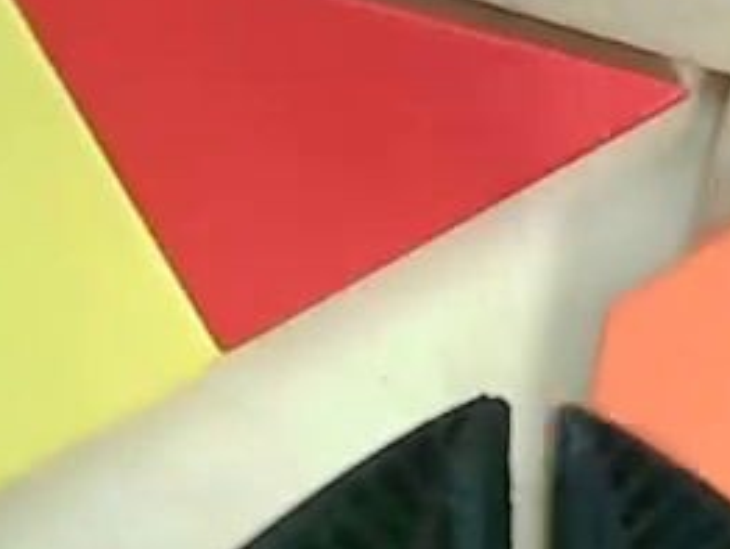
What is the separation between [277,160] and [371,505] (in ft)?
0.203

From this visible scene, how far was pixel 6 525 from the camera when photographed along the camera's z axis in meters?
0.184

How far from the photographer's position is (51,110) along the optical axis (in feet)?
0.537

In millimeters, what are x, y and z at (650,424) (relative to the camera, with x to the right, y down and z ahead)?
(34, 18, 147)

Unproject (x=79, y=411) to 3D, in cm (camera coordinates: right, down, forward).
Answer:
(-3.5, 1.7, 17.0)

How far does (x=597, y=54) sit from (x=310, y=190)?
0.039 m

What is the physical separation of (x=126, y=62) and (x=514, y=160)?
0.161ft

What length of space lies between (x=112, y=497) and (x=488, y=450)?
7.9 cm

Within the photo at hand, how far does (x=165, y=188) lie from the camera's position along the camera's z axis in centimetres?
16.2

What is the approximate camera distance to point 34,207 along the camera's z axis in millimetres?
167

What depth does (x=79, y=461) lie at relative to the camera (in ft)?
0.589

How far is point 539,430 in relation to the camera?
0.163 metres

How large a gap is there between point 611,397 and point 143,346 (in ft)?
0.195

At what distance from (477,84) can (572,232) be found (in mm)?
23

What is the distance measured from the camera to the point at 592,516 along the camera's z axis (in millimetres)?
108

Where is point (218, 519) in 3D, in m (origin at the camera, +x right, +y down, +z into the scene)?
(-0.019, 0.033, 0.177)

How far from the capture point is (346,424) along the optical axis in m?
0.170

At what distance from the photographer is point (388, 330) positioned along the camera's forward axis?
166 mm
